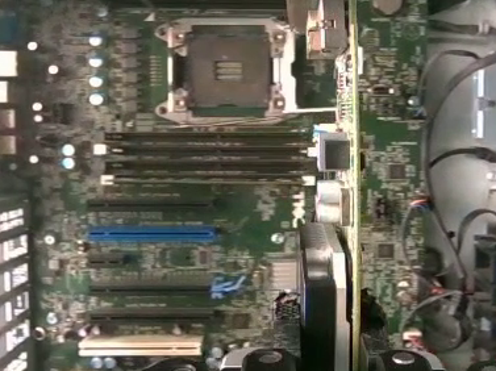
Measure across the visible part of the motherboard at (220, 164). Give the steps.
Physical size ≈ 28.7 cm
Endpoints: (17, 164), (417, 164)
Apparent size = 417 − 17 = 400 px
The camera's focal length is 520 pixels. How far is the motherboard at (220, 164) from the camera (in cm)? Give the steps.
Depth = focal length × physical size ÷ apparent size = 520 × 28.7 ÷ 400 = 37.3 cm
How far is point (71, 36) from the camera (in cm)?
36.7
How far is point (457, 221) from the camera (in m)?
0.40
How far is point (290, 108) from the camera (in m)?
0.36
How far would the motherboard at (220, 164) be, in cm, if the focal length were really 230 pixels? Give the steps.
Depth = focal length × physical size ÷ apparent size = 230 × 28.7 ÷ 400 = 16.5 cm
